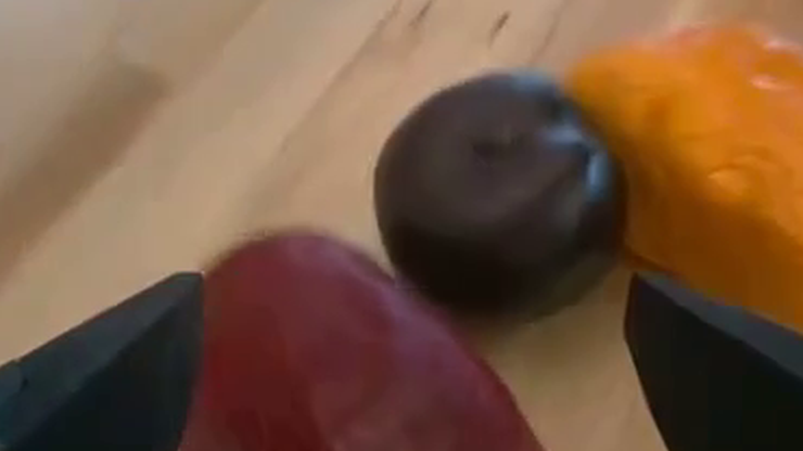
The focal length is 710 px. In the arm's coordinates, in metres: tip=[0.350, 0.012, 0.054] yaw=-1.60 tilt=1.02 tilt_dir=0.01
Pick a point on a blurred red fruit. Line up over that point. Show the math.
Blurred red fruit: pixel (359, 415)
Spot straight below the gripper: (429, 349)
Offset right in the picture ≈ -0.012 m
Offset up in the picture ≈ -0.012 m
Picture right, in the arm's axes = (cos(yaw), sin(yaw)) = (cos(-1.60), sin(-1.60)) = (-0.029, -1.000)
Picture up, in the arm's axes = (-sin(yaw), cos(yaw)) = (1.000, -0.029)
Move = offset right * picture right + offset up * picture up = -0.012 * (-0.029, -1.000) + (-0.012) * (1.000, -0.029) = (-0.012, 0.012) m
Goal = tip + move = (0.350, 0.012) + (-0.012, 0.012) = (0.338, 0.024) m
Length of the move = sqrt((-0.012)^2 + 0.012^2) = 0.017 m
Lined up before moving (within 0.02 m)? 0.017 < 0.02, so yes
